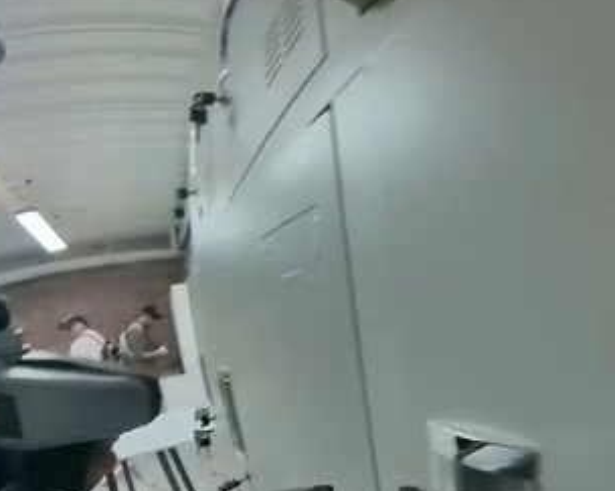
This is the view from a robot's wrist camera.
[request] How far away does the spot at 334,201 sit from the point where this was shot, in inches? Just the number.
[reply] 5.9
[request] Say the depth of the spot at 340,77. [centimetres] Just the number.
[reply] 14.9
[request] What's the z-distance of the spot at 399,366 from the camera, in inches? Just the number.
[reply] 4.2
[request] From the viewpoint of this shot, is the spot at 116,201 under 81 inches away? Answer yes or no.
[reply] No.
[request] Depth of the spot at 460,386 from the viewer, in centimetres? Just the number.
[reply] 8.0
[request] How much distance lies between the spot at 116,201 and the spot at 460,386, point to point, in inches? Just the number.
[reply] 168.7
